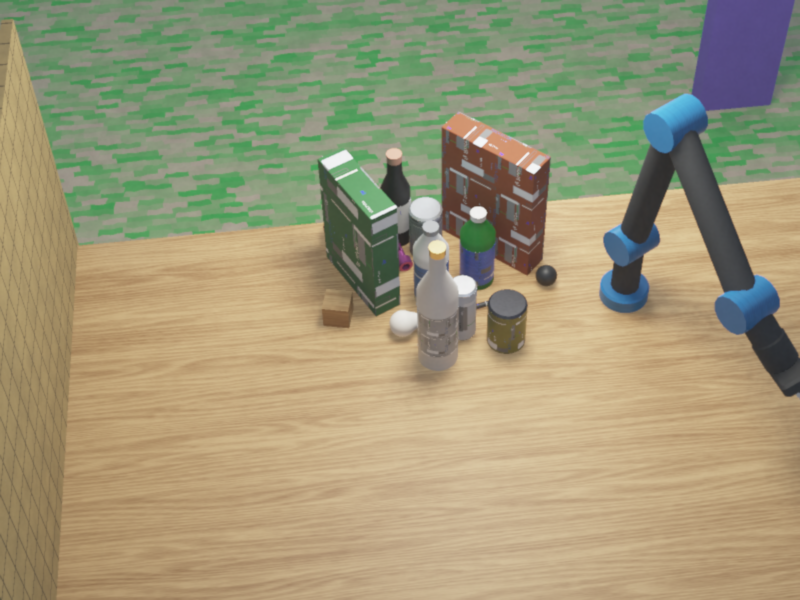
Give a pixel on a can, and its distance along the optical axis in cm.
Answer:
(506, 321), 256.6 cm

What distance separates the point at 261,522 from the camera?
2416 millimetres

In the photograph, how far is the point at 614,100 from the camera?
449.2 centimetres

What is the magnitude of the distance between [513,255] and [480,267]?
0.306 ft

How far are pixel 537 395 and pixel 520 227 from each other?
333mm

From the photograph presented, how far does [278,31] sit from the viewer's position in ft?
15.622

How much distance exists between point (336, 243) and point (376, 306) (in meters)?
0.151

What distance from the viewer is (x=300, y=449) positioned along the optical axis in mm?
2513

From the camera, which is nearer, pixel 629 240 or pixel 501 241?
pixel 629 240

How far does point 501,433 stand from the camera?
252.5 cm

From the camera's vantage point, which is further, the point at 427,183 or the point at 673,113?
the point at 427,183

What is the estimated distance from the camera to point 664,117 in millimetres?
2283

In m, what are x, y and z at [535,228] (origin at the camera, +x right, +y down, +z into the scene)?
(0.261, -0.137, 2.687)

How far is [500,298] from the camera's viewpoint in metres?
2.589

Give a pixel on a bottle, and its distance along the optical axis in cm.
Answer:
(477, 249), 265.8 cm

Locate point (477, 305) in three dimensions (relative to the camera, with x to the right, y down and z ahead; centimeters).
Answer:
(15.0, 1.1, 271.0)

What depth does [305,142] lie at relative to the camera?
4398 millimetres

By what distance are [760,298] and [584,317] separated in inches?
18.91
